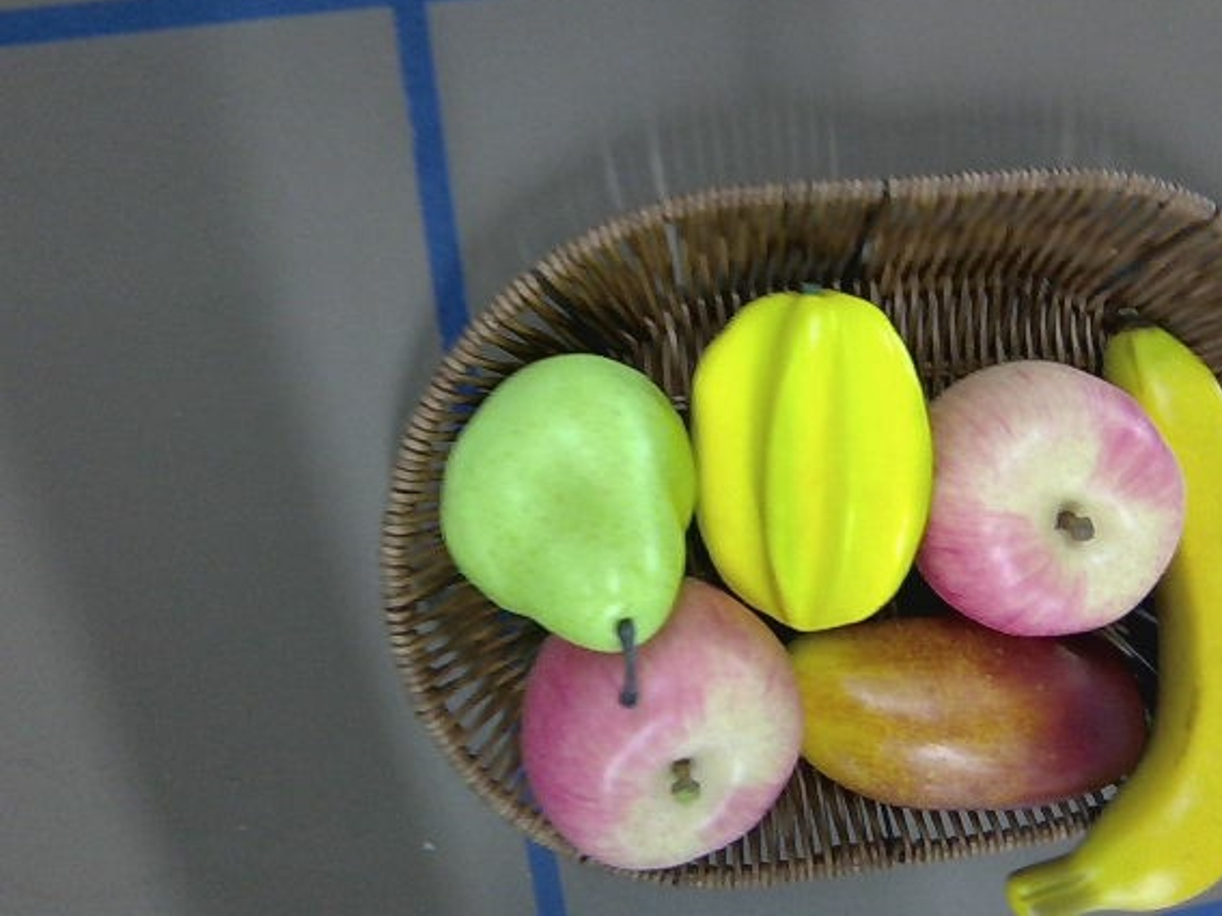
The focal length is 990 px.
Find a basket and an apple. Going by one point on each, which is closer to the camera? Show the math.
Basket: at (994, 268), depth ≈ 32.0 cm
Apple: at (649, 785), depth ≈ 27.3 cm
Compare the depths: 27.3 < 32.0
Closer: apple
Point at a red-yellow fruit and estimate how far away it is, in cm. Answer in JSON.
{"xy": [932, 712], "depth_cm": 29.9}
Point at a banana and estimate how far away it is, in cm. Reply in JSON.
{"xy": [1203, 787], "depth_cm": 29.8}
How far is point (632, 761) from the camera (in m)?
0.271
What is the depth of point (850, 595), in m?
0.274
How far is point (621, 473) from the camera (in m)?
0.261
